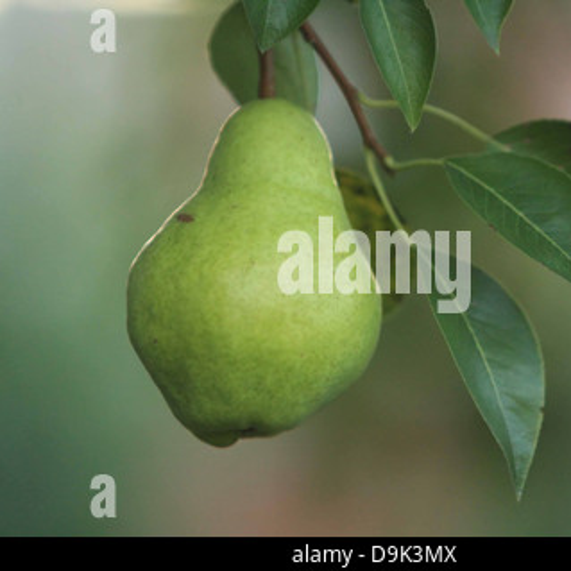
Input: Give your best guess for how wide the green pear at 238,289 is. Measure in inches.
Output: About 2.6 inches
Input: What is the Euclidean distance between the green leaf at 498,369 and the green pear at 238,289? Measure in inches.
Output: About 3.3 inches
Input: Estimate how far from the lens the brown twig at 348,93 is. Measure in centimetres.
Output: About 43.4 centimetres
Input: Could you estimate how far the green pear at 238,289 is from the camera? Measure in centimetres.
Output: About 37.7 centimetres
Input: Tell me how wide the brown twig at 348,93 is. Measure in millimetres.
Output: About 4 millimetres
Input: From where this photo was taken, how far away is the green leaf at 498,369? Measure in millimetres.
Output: About 416 millimetres
